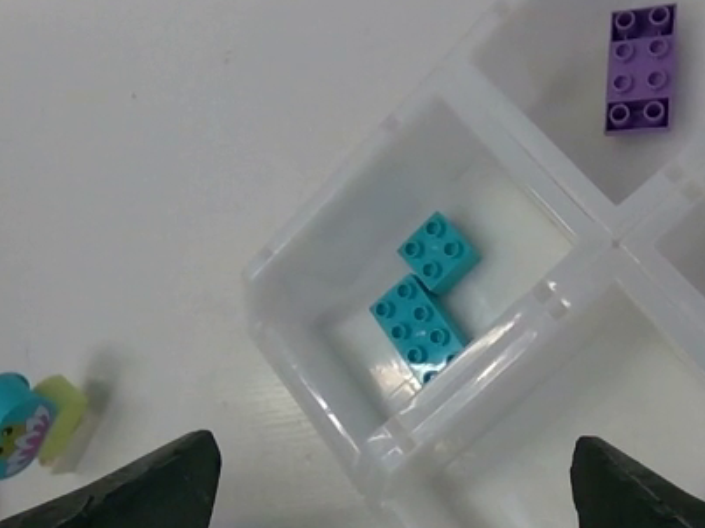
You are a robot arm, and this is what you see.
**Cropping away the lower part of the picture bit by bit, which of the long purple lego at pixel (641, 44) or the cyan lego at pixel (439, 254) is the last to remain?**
The long purple lego

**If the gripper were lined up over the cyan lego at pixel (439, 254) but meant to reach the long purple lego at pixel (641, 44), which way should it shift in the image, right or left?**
Right

